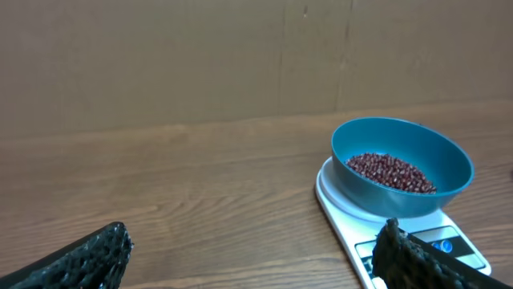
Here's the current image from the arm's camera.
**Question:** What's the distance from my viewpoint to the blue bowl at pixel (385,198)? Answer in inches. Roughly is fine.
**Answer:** The blue bowl at pixel (385,198) sits about 12 inches away.

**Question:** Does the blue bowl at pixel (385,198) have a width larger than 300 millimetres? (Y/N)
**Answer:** N

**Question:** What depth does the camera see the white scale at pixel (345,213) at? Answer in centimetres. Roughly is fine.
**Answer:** Roughly 35 centimetres from the viewpoint.

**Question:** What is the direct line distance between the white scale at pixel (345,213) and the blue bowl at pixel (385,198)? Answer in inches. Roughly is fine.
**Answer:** It's about 3 inches.

